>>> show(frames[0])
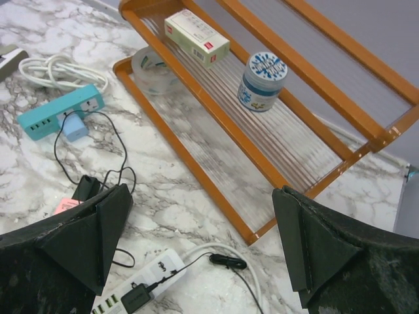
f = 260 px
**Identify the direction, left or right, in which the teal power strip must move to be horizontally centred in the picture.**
right

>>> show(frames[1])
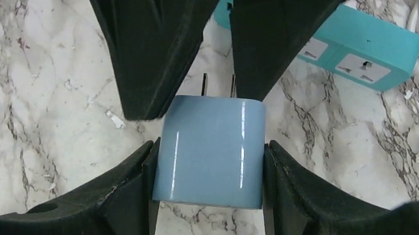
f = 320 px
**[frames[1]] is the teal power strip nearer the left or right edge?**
right

